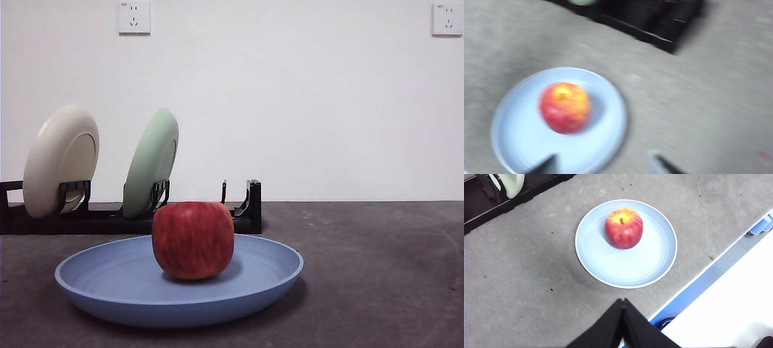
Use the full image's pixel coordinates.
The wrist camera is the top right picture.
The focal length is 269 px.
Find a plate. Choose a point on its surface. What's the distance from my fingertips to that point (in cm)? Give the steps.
Where the fingertips would meet: at (606, 160), depth ~ 13.4 cm
Plate: at (602, 132), depth ~ 41.7 cm
Forward = object depth - fingertip depth = 41.7 - 13.4 = 28.3 cm
Right of the fingertips ~ -0.7 cm
Down from the fingertips ~ 1.3 cm
Straight-line distance = sqrt(forward**2 + right**2 + down**2) = sqrt(28.3**2 + (-0.7)**2 + 1.3**2) = 28.3 cm
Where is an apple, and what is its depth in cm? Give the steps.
Pixel: (565, 107)
Edges: (538, 108), (591, 108)
Size in the image = 591 - 538 = 53 px
True size ~ 7.1 cm
Depth = focal length * true size / size in the image = 269 * 7.1 / 53 = 36.0 cm
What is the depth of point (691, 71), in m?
0.461
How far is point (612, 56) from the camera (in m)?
0.495
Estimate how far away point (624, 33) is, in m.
0.519
